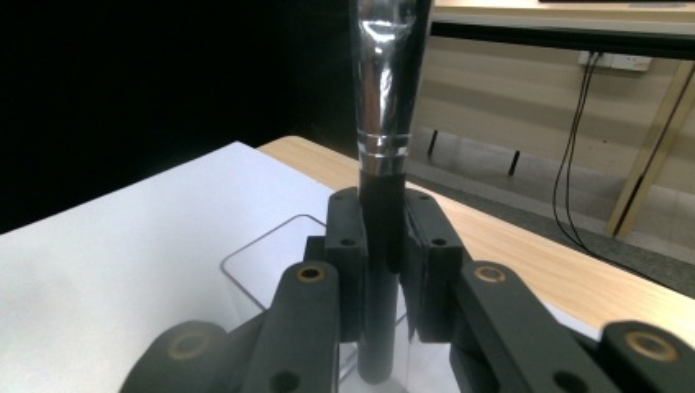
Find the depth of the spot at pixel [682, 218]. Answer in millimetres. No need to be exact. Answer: 1304
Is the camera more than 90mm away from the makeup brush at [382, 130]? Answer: No
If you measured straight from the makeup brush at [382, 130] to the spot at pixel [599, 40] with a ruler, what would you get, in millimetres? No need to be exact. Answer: 867
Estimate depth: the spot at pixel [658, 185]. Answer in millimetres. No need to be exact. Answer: 1100
